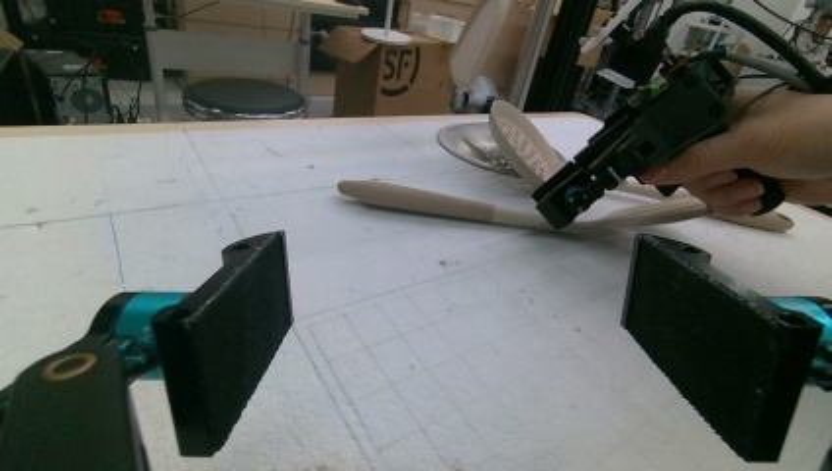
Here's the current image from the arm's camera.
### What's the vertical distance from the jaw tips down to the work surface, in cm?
The tips are 9.4 cm up.

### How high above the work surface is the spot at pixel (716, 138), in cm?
It's 10.5 cm up.

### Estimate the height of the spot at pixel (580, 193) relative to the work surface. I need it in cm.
It's 5.0 cm up.

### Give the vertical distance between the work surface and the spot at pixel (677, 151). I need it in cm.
Its height is 9.3 cm.

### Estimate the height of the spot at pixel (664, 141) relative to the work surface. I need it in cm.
It's 9.7 cm up.

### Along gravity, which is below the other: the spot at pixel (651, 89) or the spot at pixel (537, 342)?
The spot at pixel (537, 342) is lower.

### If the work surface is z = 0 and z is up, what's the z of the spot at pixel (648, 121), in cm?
It's 10.5 cm up.

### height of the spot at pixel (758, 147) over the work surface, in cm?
It's 10.7 cm up.

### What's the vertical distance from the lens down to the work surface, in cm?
It's 15.8 cm up.

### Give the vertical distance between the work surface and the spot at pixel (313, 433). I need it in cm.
It's 0.0 cm up.

